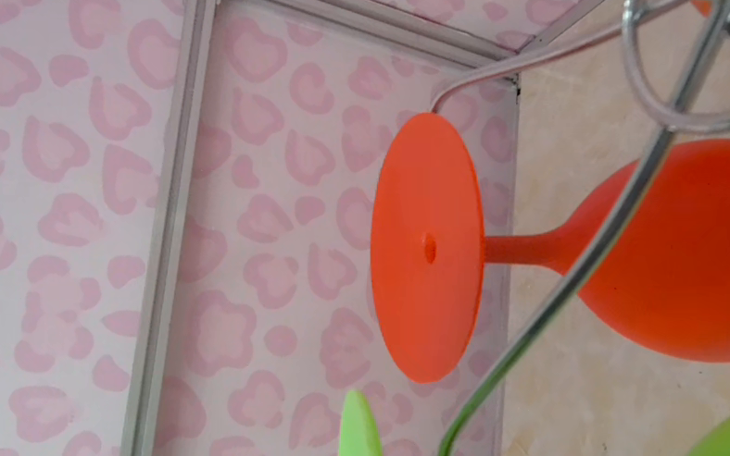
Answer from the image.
Work out how far the point at (210, 395) is from the camera's viewpoint.
approximately 67.7 centimeters
What's the distance from my viewpoint to the point at (55, 328)?
approximately 63.6 centimeters
I'd like the distance from the camera to the point at (633, 430).
approximately 51.0 centimeters
